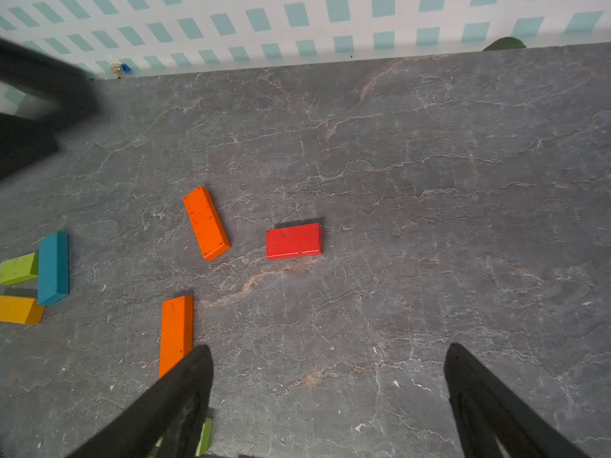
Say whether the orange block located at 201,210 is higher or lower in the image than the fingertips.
higher

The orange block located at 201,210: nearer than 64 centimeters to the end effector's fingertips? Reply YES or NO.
YES

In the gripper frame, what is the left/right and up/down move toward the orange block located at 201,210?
left: 16.4 centimeters, down: 5.2 centimeters

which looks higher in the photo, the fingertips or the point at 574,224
the point at 574,224

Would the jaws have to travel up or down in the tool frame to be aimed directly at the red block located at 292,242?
down

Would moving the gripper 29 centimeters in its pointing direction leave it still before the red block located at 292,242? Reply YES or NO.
NO

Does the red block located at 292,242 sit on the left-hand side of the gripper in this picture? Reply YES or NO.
YES

